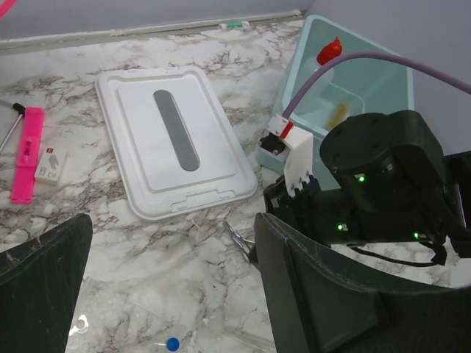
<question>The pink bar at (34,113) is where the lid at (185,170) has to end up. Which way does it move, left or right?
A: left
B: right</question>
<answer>A</answer>
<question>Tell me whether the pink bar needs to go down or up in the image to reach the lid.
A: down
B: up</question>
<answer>A</answer>
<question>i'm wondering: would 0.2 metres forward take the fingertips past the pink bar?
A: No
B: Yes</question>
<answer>A</answer>
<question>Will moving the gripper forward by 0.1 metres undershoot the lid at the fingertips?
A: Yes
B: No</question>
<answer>A</answer>
